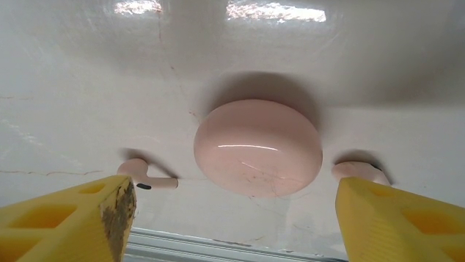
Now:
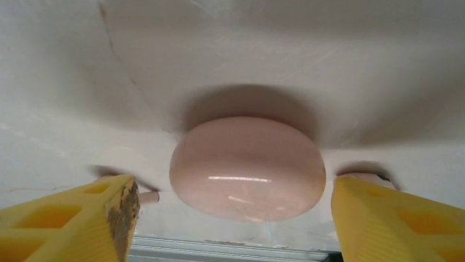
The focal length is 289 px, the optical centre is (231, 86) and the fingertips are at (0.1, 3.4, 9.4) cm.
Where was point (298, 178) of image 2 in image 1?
[299, 149]
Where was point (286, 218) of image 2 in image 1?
[289, 193]
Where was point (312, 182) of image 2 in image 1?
[311, 155]
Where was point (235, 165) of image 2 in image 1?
[249, 134]
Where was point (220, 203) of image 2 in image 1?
[234, 171]
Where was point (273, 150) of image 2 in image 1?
[280, 124]
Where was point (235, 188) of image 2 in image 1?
[248, 155]
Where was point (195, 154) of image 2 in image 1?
[217, 126]
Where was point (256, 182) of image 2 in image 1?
[265, 150]
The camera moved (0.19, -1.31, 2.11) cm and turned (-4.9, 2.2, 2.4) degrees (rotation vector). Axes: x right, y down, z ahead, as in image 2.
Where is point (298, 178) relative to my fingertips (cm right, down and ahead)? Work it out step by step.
In image 1: (299, 149)
Lens distortion: small
Without the rotation = (299, 149) rotated by (4.9, -2.2, -2.4) degrees = (289, 121)
Parallax in y = 121 - 178 = -57 px
Pixels from centre = 121 - 86 = 35 px
Depth = (focal length · move down - pixels from centre · move ahead) / parallax = (289 · (-1.31) - 35 · 2.11) / (-57) = (-378.59 - 73.85) / (-57) = -452.44 / (-57) = 7.9 cm
Right of the camera = (x - centre x) · depth / focal length = (298 - 231) · 7.9 / 289 = 1.8 cm
Down from the camera = (y - centre y) · depth / focal length = (178 - 86) · 7.9 / 289 = 2.5 cm
Offset = (right, down, depth) - fingertips = (1.8, 2.5, 7.9) - (0.1, 3.4, 9.4) = (1.7, -0.9, -1.5) cm
If I closed now, would that point be between the fingertips? maybe
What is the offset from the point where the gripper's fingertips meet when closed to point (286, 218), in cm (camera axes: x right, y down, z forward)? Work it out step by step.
In image 1: (289, 193)
Lens distortion: small
Without the rotation = (289, 193) rotated by (4.9, -2.2, -2.4) degrees = (280, 163)
Parallax in y = 163 - 218 = -55 px
Pixels from centre = 163 - 86 = 77 px
Depth = (focal length · move down - pixels from centre · move ahead) / parallax = (289 · (-1.31) - 77 · 2.11) / (-55) = (-378.59 - 162.47) / (-55) = -541.06 / (-55) = 9.8 cm
Right of the camera = (x - centre x) · depth / focal length = (286 - 231) · 9.8 / 289 = 1.9 cm
Down from the camera = (y - centre y) · depth / focal length = (218 - 86) · 9.8 / 289 = 4.5 cm
Offset = (right, down, depth) - fingertips = (1.9, 4.5, 9.8) - (0.1, 3.4, 9.4) = (1.8, 1.1, 0.4) cm
If I closed now, would that point be between the fingertips? maybe
